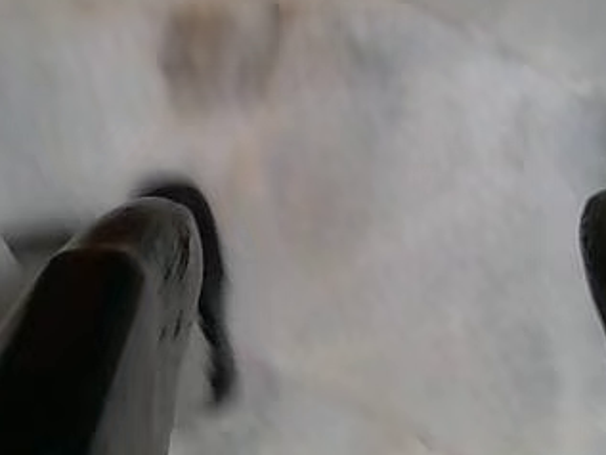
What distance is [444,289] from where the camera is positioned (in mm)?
644

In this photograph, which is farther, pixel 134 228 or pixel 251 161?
pixel 251 161

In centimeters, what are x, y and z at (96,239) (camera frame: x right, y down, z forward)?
(-2.2, 0.1, 8.3)

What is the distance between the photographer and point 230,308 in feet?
2.103

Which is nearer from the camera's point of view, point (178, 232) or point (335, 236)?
point (178, 232)

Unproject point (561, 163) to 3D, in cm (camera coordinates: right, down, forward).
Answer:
(21.1, -5.3, 64.0)

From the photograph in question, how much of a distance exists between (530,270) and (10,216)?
42.9 centimetres

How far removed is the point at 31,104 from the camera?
2.036 ft

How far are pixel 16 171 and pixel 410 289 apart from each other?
33.7 cm

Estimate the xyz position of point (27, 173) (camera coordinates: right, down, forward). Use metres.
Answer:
(-0.225, -0.045, 0.626)

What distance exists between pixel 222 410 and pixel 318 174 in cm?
21.1

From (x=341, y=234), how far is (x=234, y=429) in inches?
7.32

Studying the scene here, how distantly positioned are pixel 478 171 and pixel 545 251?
0.285 feet

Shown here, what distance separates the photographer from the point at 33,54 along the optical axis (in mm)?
617

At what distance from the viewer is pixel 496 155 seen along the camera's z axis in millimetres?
636

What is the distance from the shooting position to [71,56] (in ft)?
2.027

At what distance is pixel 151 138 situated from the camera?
0.626 meters

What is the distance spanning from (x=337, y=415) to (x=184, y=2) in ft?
1.183

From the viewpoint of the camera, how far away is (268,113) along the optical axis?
62.6 cm

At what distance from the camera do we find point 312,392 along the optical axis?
0.650 metres

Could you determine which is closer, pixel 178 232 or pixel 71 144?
pixel 178 232
